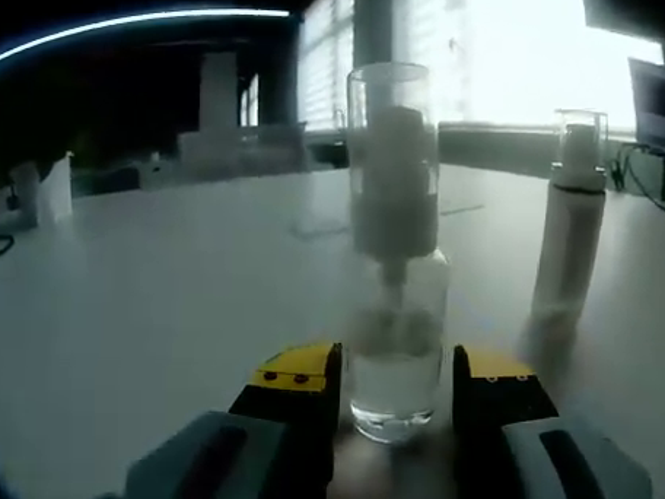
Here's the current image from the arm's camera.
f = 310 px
Operator: What's the straight distance from the point at (301, 186) over to the point at (304, 334)? Answer in centimetres. Return JSON.
Robot: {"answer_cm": 53.0}
Operator: The point at (360, 353) and the point at (161, 349): which of them is farther from the lens? Return JSON.
Robot: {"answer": "point at (161, 349)"}
Operator: In this image, which is closer: the point at (304, 334) or the point at (183, 241)? Return JSON.
Robot: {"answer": "point at (304, 334)"}
Operator: Is it the point at (352, 53) or the point at (301, 186) that's closer to the camera? Return JSON.
Robot: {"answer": "point at (301, 186)"}
Operator: How far away from the viewer does the point at (238, 350) sit? Answer in centimetres. Return JSON.
Robot: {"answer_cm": 15.4}
Operator: Measure how far the point at (352, 53) and the point at (183, 241) are from each other. Answer in centimetres. Return JSON.
Robot: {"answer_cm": 281.2}
